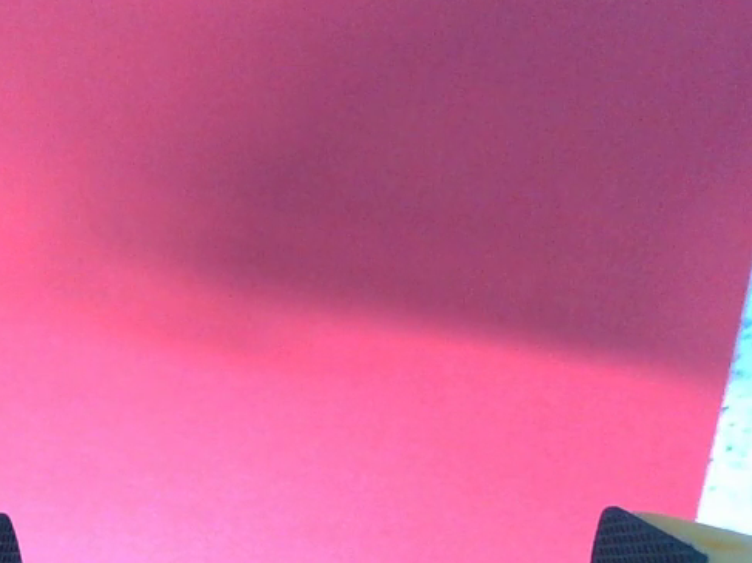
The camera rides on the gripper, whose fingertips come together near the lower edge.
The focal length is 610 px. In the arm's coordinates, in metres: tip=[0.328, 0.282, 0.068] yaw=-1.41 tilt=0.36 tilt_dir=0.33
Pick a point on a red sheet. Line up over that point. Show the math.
Red sheet: pixel (338, 267)
Spot straight below the gripper: (321, 436)
Gap right in the image ≈ 0.005 m
Gap up in the image ≈ 0.041 m
Image right, in the arm's axes = (cos(yaw), sin(yaw)) = (cos(-1.41), sin(-1.41)) = (0.160, -0.987)
Image up, in the arm's axes = (-sin(yaw), cos(yaw)) = (0.987, 0.160)
Move = gap right · image right + gap up · image up = 0.005 · (0.160, -0.987) + 0.041 · (0.987, 0.160) = (0.041, 0.002) m
Goal = tip + move = (0.328, 0.282) + (0.041, 0.002) = (0.369, 0.284) m
Distance to move = √(0.041² + 0.002²) = 0.041 m
Lined up before moving (within 0.02 m)? 0.041 ≥ 0.02, so no
